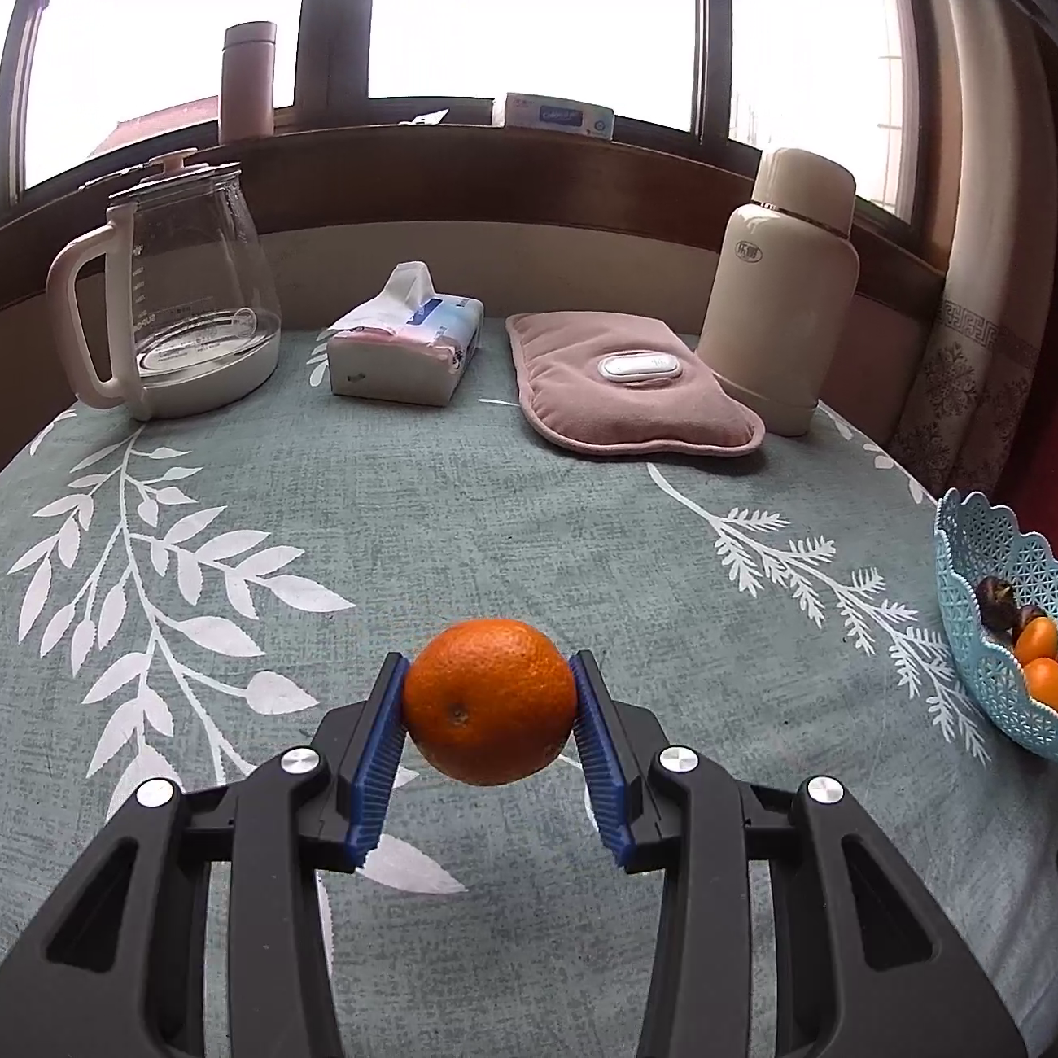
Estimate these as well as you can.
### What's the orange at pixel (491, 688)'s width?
3.7 cm

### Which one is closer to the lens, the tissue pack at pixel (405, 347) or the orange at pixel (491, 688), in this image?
the orange

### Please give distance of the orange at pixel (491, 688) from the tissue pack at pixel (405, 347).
27.9 cm

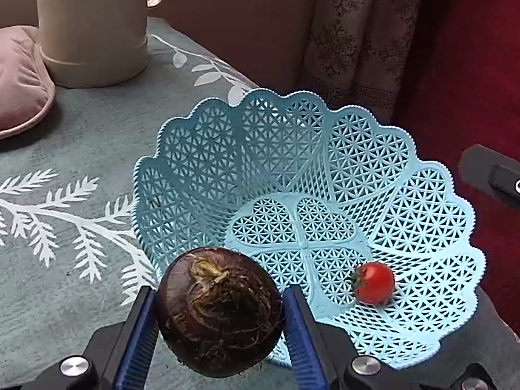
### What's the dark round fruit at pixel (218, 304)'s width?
3.8 cm

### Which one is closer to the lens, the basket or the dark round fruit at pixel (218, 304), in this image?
the dark round fruit

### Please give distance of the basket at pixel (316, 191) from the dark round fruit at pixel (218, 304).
19.7 cm

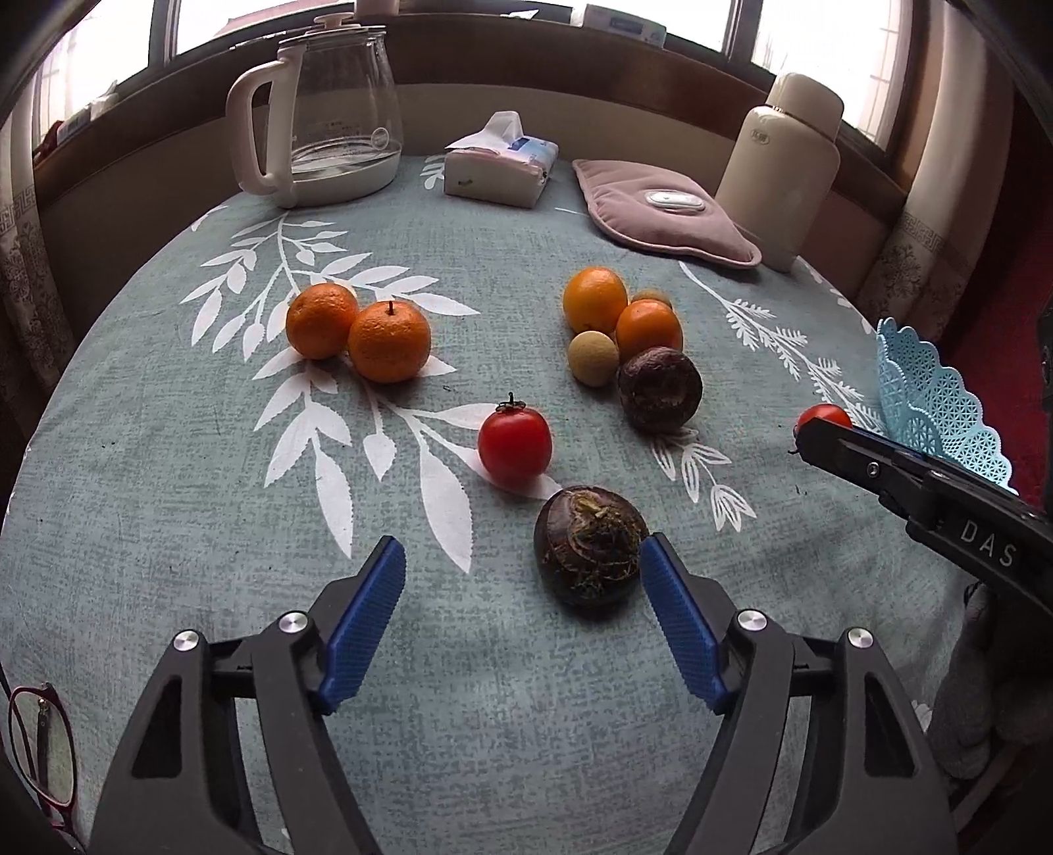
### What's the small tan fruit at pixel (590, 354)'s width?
2.5 cm

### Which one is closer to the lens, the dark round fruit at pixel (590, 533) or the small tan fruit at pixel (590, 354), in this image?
the dark round fruit

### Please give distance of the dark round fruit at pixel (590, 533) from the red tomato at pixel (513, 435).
4.6 cm

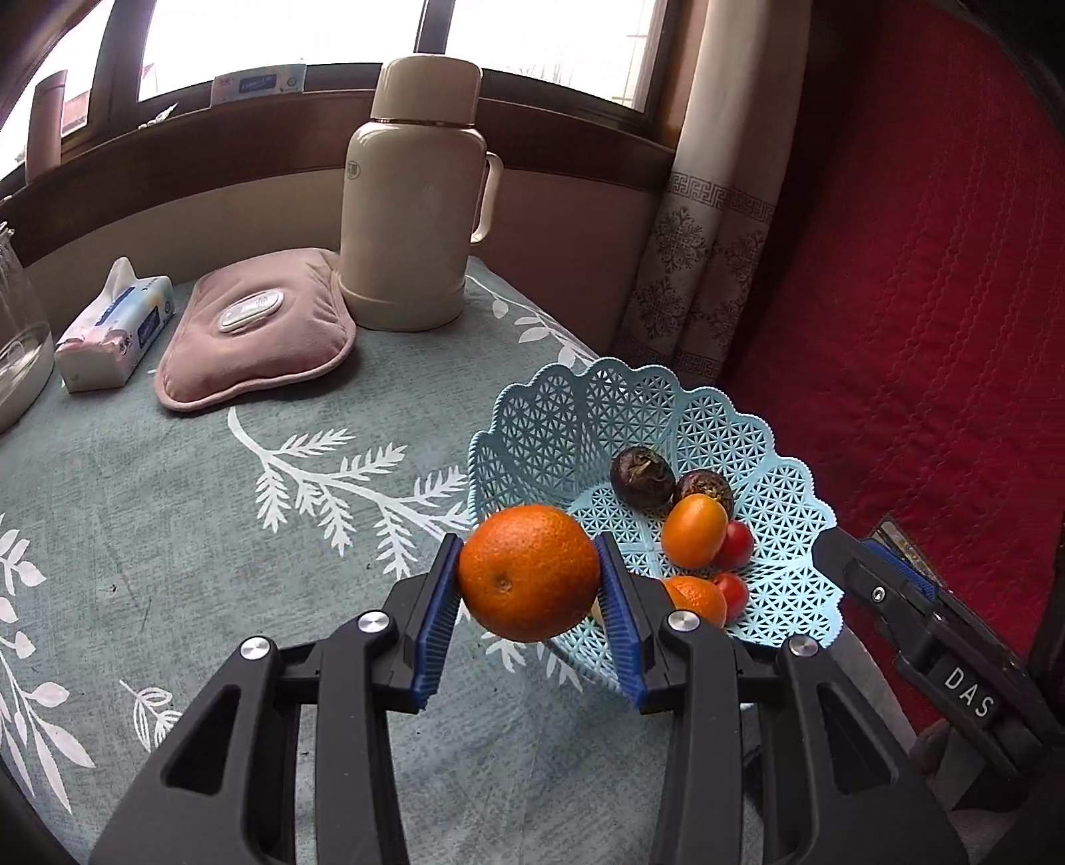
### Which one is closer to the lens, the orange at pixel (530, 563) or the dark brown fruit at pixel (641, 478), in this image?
the orange

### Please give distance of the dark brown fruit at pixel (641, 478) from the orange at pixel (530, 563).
14.9 cm

